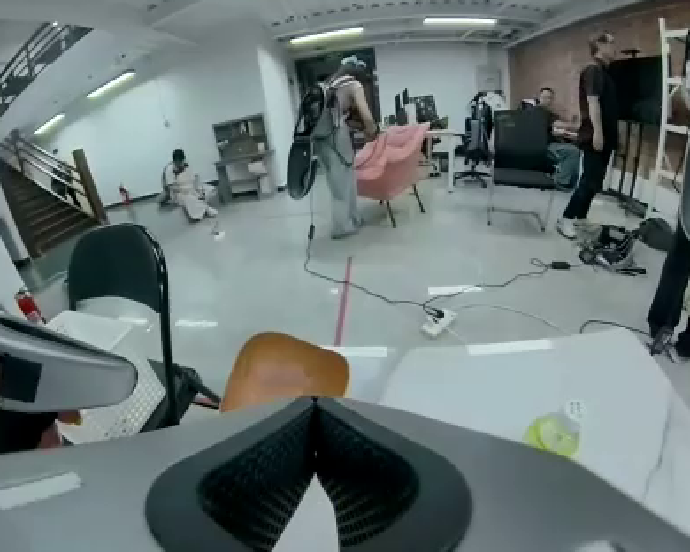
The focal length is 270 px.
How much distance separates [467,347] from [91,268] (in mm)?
966

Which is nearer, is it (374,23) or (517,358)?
(517,358)

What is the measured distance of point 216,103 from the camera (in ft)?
11.236

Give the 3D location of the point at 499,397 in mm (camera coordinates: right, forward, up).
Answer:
(297, 457, -230)

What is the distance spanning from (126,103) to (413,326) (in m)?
5.763

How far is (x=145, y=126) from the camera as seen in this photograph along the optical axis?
3.581 m

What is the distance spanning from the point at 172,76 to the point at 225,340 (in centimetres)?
460.9

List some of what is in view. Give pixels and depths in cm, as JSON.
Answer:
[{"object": "wooden chair", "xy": [280, 372], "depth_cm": 51.5}]

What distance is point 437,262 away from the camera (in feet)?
5.706

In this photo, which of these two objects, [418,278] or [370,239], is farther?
[370,239]

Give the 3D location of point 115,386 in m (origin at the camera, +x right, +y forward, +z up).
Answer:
(-0.125, 0.112, -0.063)

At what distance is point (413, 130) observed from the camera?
7.708 ft

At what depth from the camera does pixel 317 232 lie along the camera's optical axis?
239.4 centimetres

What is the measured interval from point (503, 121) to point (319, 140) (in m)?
1.626

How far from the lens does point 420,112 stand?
272.4 centimetres

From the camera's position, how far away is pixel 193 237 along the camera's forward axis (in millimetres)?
2721

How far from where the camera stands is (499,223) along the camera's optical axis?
2.188 m

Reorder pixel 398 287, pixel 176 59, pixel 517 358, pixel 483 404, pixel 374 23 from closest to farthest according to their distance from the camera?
pixel 483 404 < pixel 517 358 < pixel 398 287 < pixel 176 59 < pixel 374 23
